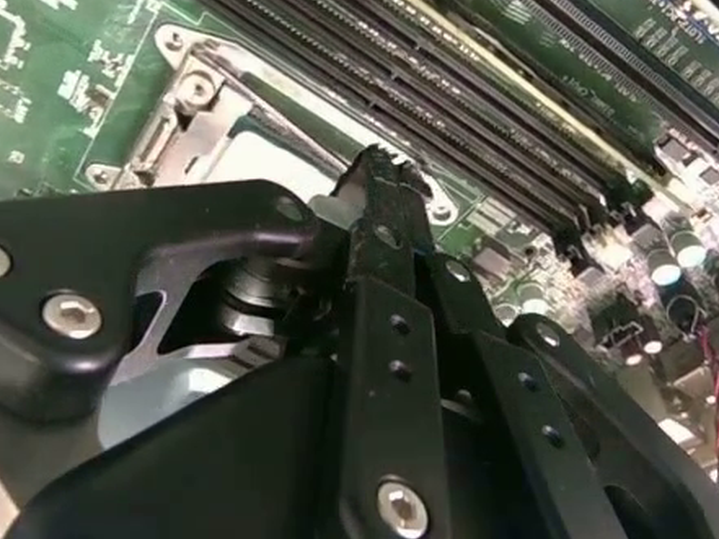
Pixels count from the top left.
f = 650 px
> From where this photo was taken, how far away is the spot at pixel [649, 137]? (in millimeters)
About 179mm
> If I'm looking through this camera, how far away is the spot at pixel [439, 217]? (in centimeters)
About 20.2cm
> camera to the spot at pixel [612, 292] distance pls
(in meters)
About 0.218m
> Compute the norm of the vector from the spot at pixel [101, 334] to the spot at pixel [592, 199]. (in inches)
About 6.2in
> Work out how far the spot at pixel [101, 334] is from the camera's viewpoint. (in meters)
About 0.069m
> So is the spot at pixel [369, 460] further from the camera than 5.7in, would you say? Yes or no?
No
